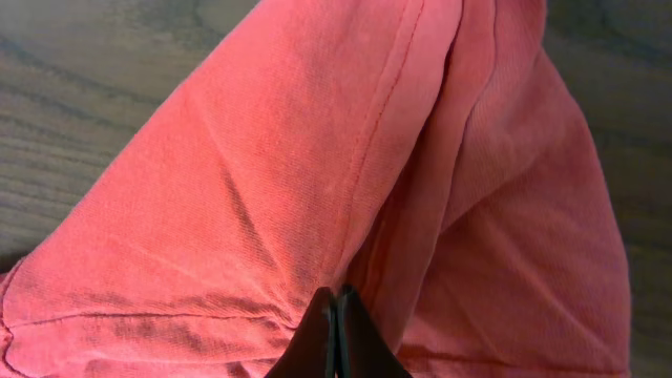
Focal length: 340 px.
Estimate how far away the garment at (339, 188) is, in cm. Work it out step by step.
Real size ≈ 16.5 cm
Endpoints: (93, 188), (606, 189)
Apparent size = √((606 − 93)² + (189 − 188)²) = 513 px
Distance = focal length × real size / apparent size = 340 × 16.5 / 513 = 10.9 cm
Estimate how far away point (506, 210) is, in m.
0.095
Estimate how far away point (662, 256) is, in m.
0.097
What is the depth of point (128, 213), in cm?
11.9
